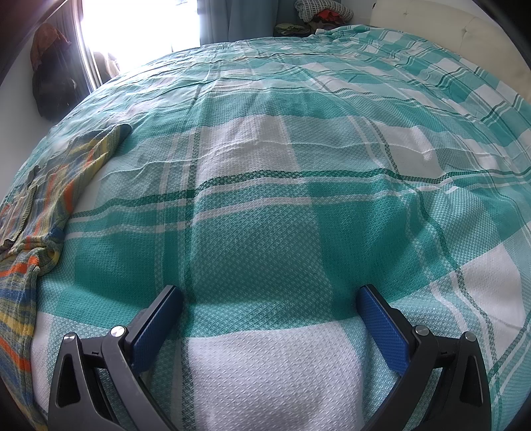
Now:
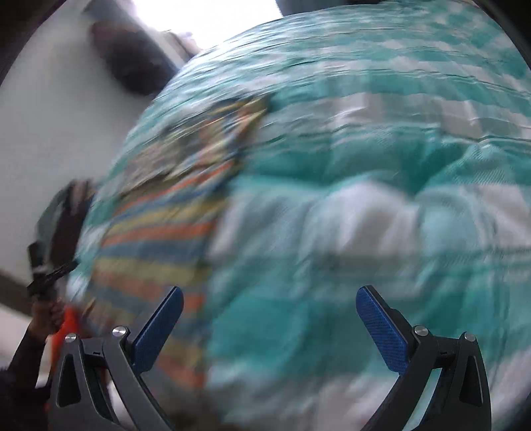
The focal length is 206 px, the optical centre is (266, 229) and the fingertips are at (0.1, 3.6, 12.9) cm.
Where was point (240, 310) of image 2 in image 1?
out of view
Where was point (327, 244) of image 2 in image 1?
out of view
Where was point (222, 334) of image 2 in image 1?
out of view
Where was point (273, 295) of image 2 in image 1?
out of view
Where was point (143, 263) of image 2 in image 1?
out of view
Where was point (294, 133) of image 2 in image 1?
[136, 191]
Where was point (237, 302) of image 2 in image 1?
out of view
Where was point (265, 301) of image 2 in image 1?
out of view
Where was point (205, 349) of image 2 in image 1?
out of view
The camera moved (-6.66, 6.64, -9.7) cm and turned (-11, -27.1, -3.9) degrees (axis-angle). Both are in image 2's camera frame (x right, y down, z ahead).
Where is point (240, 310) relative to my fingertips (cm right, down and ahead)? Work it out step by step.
In image 1: out of view, so can't triangulate
Depth by eye: about 16.7 cm
Right of the camera: about -2.3 cm
Down from the camera: about 7.0 cm
From the fingertips = (right, down, depth) - fingertips = (-2.3, 7.0, 16.7) - (0.1, 3.6, 12.9) = (-2.4, 3.4, 3.8) cm
Between the fingers? no
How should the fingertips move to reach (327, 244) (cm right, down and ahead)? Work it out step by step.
In image 1: out of view, so can't triangulate
Depth by eye: about 16.0 cm
Right of the camera: about 4.9 cm
Down from the camera: about 1.2 cm
From the fingertips = (right, down, depth) - fingertips = (4.9, 1.2, 16.0) - (0.1, 3.6, 12.9) = (4.8, -2.4, 3.1) cm
Between the fingers? no
